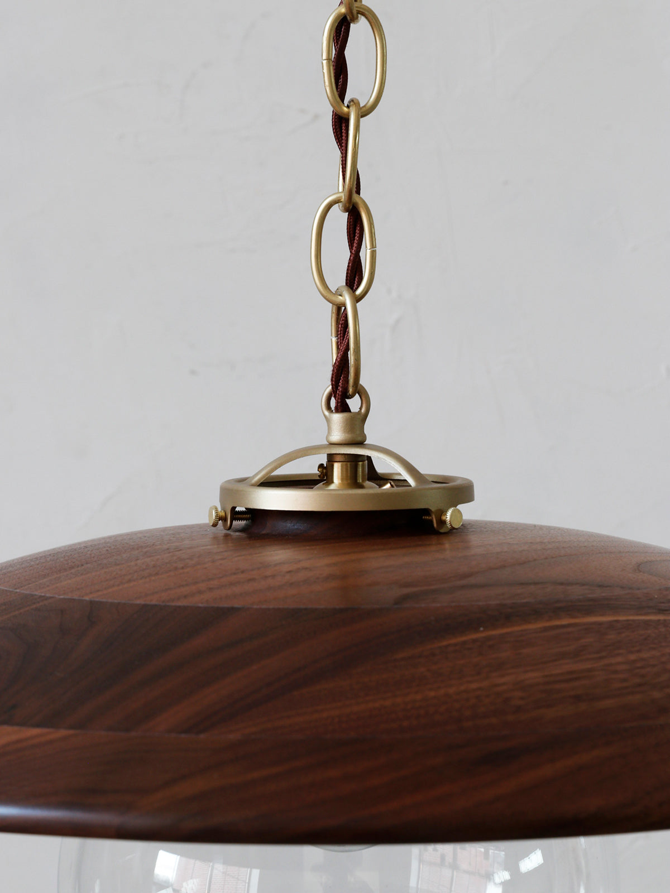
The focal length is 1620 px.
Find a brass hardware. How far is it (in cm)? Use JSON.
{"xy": [347, 497], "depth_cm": 55.0}
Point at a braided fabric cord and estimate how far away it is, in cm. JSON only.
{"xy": [352, 221], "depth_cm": 59.2}
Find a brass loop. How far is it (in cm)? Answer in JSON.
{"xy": [350, 157], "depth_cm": 56.9}
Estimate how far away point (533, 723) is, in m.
0.422
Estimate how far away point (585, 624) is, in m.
0.460
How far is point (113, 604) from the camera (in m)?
0.478
